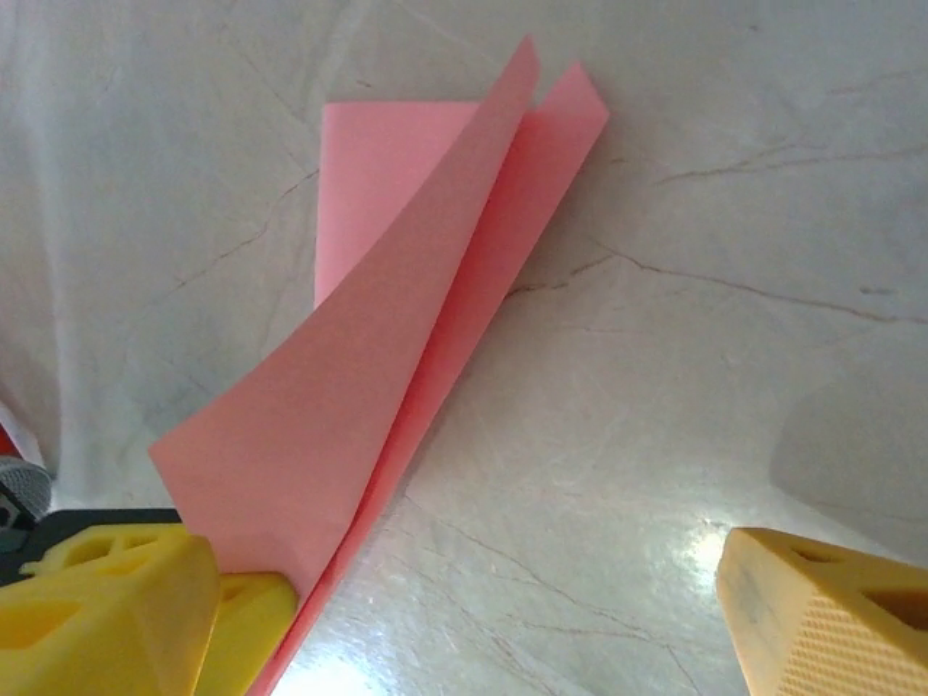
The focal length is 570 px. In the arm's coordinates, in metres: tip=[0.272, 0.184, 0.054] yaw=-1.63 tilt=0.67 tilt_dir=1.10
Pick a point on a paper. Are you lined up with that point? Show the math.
Paper: at (393, 408)
Where the gripper would land if lowered straight down: (581, 472)
Offset right in the image ≈ -0.034 m
Offset up in the image ≈ 0.016 m
Image right, in the arm's axes = (cos(yaw), sin(yaw)) = (cos(-1.63), sin(-1.63)) = (-0.059, -0.998)
Image up, in the arm's axes = (-sin(yaw), cos(yaw)) = (0.998, -0.059)
Move = offset right × image right + offset up × image up = -0.034 × (-0.059, -0.998) + 0.016 × (0.998, -0.059) = (0.018, 0.033) m
New position = tip + move = (0.272, 0.184) + (0.018, 0.033) = (0.290, 0.217) m
Distance to move = √(0.018² + 0.033²) = 0.038 m
Lined up (within 0.02 m)? 0.038 ≥ 0.02, so no
